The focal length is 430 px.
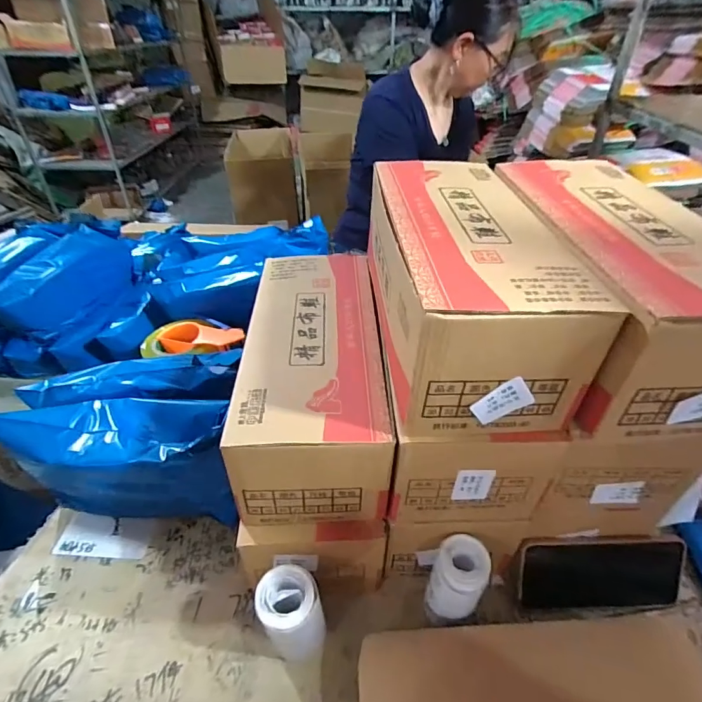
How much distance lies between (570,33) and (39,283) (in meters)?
2.575

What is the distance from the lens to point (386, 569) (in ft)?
1.404

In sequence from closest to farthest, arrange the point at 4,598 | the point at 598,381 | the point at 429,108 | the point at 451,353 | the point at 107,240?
the point at 451,353 → the point at 598,381 → the point at 4,598 → the point at 107,240 → the point at 429,108

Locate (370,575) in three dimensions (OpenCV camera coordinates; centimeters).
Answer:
(1.9, 21.6, 41.2)

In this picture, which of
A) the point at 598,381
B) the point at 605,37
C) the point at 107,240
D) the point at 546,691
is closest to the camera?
the point at 598,381

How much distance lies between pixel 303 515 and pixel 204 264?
600 millimetres

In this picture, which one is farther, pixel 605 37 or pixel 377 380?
pixel 605 37

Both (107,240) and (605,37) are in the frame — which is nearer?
(107,240)

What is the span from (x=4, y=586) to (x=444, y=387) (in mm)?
478

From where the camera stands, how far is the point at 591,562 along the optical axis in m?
0.432

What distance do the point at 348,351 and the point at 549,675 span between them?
12.23 inches

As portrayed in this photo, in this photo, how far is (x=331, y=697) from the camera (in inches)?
14.74

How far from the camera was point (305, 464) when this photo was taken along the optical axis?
12.80 inches

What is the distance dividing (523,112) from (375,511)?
2400mm

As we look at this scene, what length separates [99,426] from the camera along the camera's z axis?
0.470 m

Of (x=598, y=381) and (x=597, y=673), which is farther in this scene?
(x=597, y=673)

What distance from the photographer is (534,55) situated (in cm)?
216.0

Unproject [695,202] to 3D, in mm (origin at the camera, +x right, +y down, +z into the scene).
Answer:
(1467, -631, 1826)

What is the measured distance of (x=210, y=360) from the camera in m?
0.561

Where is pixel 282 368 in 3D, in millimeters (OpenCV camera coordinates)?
(-60, 15, 375)

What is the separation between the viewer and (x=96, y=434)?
45.8cm

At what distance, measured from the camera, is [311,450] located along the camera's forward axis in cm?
31.4

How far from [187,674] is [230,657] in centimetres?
3.8
